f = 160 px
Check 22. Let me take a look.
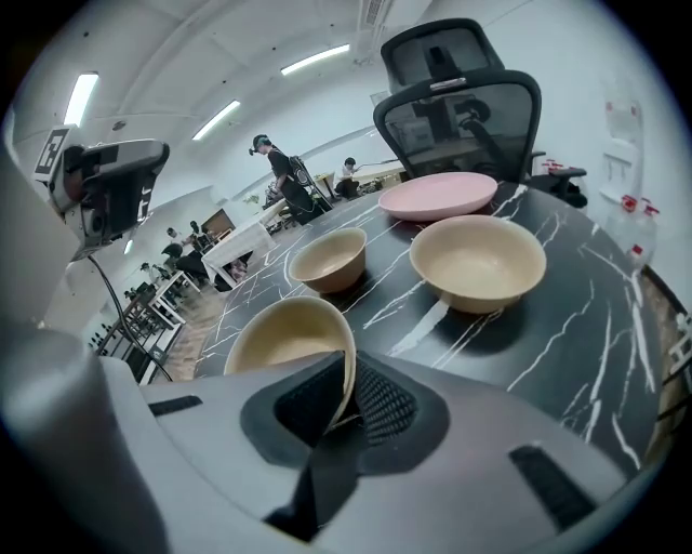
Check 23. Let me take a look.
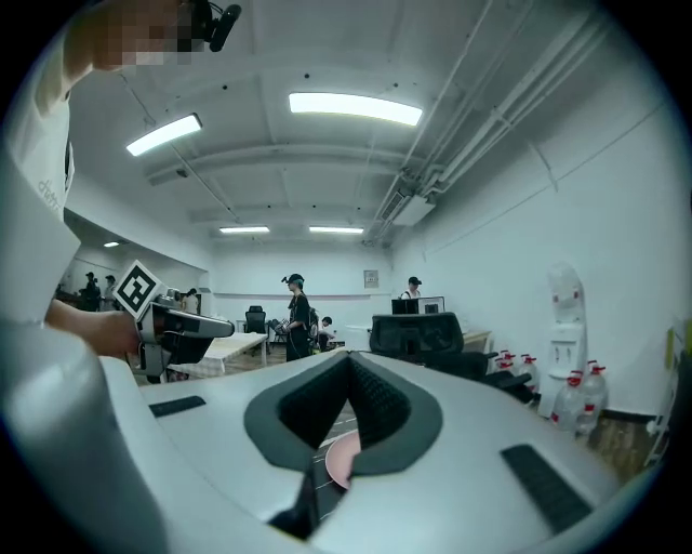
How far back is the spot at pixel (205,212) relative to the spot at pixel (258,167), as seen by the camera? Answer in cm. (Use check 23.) 128.4 centimetres.
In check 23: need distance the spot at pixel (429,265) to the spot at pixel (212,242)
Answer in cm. 630.9 centimetres.
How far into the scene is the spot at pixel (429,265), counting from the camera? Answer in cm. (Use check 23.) 306.7 centimetres.
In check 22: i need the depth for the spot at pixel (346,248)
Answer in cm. 25.3 centimetres.
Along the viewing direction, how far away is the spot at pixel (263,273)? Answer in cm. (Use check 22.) 39.0 centimetres.
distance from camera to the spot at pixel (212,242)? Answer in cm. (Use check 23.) 445.6 centimetres.
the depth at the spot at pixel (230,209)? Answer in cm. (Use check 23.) 323.1 centimetres.
